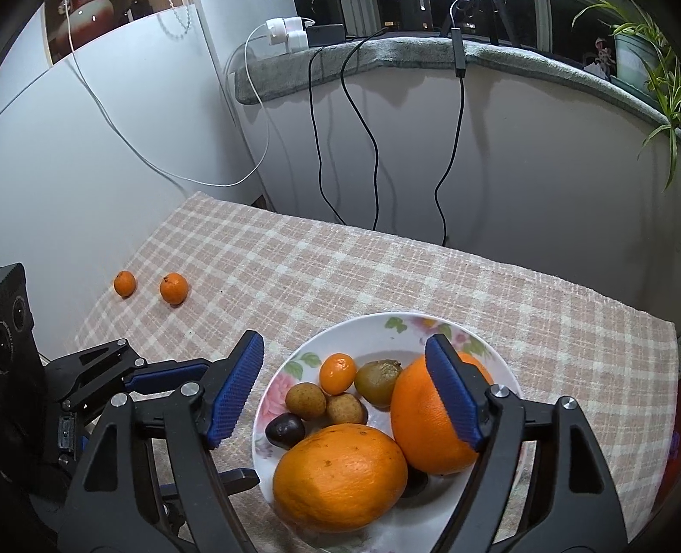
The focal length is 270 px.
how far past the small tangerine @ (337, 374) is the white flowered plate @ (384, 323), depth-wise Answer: Subtracting the depth of the small tangerine @ (337, 374) from that of the white flowered plate @ (384, 323) gives 1.0 in.
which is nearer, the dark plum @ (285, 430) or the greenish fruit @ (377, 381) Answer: Between the greenish fruit @ (377, 381) and the dark plum @ (285, 430), the nearer to the camera turns out to be the dark plum.
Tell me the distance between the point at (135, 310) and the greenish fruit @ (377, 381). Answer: Taking depth into account, the point at (135, 310) and the greenish fruit @ (377, 381) are 13.0 in apart.
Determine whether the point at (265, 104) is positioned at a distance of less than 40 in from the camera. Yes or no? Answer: Yes
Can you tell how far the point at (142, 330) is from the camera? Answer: The photo places the point at (142, 330) at a depth of 10.3 in.
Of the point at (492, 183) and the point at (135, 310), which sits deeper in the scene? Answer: Ranking the point at (492, 183) and the point at (135, 310) by depth, the farther comes out as the point at (492, 183).
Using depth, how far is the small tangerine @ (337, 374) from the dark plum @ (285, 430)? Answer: The distance separating the small tangerine @ (337, 374) and the dark plum @ (285, 430) is roughly 1.9 in.
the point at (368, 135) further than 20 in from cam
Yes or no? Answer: No
